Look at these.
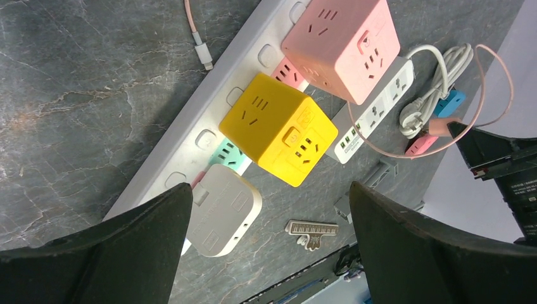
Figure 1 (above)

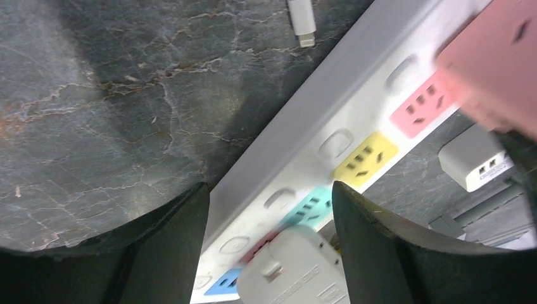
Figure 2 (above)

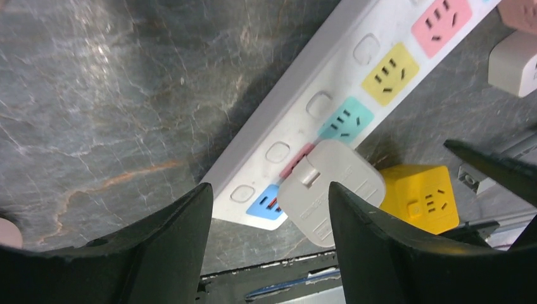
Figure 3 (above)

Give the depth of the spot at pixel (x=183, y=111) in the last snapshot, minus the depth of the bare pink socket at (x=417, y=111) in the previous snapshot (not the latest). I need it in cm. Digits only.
3.9
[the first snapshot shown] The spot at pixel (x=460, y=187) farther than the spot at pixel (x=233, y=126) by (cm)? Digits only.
54.2
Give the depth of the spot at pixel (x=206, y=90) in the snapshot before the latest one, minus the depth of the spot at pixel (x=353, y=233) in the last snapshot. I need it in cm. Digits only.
2.1
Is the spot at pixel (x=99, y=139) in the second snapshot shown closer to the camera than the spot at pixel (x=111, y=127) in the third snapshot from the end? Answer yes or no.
Yes.
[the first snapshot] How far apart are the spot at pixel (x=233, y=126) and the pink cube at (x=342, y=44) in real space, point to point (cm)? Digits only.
9.7
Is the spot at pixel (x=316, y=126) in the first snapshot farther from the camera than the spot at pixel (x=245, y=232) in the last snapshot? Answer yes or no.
No.
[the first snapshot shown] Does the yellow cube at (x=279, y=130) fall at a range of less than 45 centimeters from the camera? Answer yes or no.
Yes.
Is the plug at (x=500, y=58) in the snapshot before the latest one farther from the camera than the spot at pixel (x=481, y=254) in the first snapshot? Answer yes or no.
Yes.
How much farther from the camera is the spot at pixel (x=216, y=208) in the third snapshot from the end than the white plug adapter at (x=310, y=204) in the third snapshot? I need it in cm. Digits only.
2.9
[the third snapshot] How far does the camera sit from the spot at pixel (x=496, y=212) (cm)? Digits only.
53.4
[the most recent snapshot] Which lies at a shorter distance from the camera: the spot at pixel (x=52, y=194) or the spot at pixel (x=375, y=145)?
spot at pixel (x=52, y=194)
